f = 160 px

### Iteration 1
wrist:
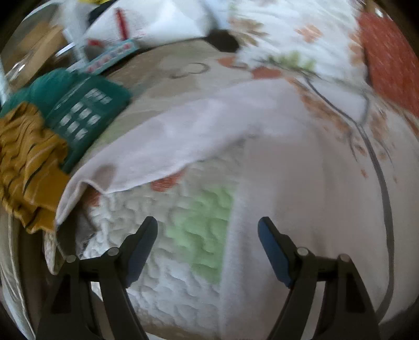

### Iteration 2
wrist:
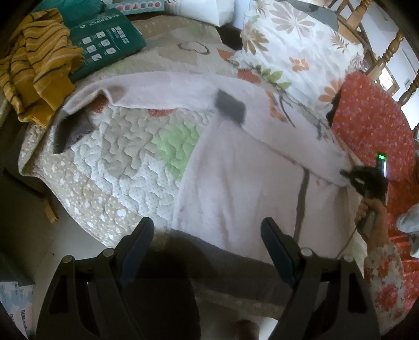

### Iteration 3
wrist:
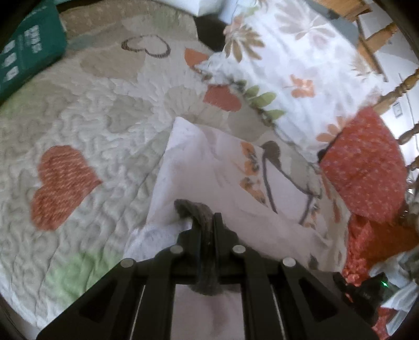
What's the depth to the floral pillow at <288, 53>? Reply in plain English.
The floral pillow at <288, 53> has a depth from the camera of 261 mm.

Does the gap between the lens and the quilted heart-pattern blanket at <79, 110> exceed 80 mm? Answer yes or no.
Yes.

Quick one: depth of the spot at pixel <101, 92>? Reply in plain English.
The spot at pixel <101, 92> appears at a camera distance of 165 mm.

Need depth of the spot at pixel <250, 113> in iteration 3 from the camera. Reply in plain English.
The distance between the camera and the spot at pixel <250, 113> in iteration 3 comes out to 328 mm.

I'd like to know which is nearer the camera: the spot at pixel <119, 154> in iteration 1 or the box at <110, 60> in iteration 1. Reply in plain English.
Checking the spot at pixel <119, 154> in iteration 1 against the box at <110, 60> in iteration 1, the one with less depth is the spot at pixel <119, 154> in iteration 1.

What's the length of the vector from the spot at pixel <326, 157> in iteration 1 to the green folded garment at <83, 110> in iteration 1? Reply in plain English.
The green folded garment at <83, 110> in iteration 1 lies at a distance from the spot at pixel <326, 157> in iteration 1 of about 453 mm.

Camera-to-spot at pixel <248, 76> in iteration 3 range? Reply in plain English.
The spot at pixel <248, 76> in iteration 3 has a depth from the camera of 310 mm.

